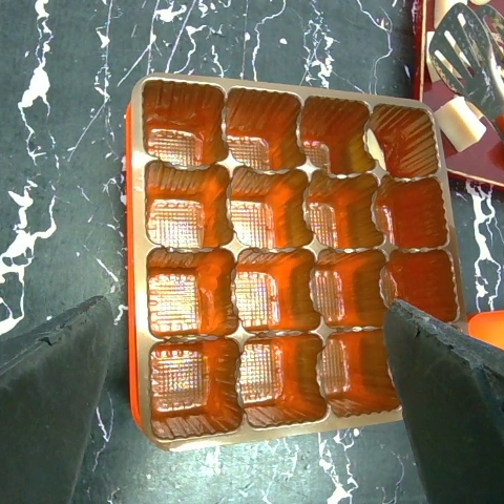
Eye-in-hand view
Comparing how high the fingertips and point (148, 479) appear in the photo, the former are higher.
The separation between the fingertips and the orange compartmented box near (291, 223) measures 12.9 centimetres.
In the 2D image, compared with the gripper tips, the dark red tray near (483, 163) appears higher.
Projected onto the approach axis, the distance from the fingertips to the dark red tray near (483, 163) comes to 20.0 centimetres.
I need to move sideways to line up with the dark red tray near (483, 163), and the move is 18.2 centimetres to the right.
